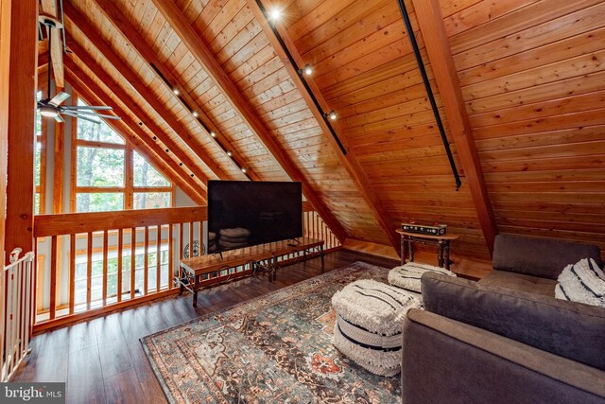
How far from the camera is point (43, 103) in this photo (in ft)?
10.3

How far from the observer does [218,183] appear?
300 centimetres

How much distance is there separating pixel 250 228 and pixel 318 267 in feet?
4.70

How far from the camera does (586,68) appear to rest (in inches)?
72.4

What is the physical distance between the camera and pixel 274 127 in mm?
3828

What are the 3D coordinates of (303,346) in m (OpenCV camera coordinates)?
(0.01, 1.14, 2.09)

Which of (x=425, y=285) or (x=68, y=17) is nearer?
(x=425, y=285)

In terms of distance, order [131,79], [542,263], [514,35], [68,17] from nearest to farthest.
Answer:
[514,35]
[542,263]
[68,17]
[131,79]

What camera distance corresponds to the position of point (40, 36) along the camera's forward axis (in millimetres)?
3660

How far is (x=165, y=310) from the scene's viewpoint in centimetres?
268

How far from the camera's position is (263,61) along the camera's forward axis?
2.96 metres

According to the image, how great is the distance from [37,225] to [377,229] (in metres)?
4.39

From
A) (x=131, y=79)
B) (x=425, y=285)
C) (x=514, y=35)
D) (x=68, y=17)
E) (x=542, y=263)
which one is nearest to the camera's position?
(x=425, y=285)

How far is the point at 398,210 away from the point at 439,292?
117 inches

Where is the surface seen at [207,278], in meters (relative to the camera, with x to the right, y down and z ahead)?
(-1.27, 1.02, 3.53)

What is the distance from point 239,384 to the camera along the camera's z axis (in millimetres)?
1694

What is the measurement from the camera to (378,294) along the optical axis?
2.03 m

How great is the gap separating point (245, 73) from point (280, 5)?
1.05 metres

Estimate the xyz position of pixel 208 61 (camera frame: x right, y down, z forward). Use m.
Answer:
(-1.11, -1.65, 3.12)

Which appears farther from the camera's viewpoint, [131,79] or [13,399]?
[131,79]

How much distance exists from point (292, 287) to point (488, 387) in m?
2.49

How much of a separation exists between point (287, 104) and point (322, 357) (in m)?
2.74
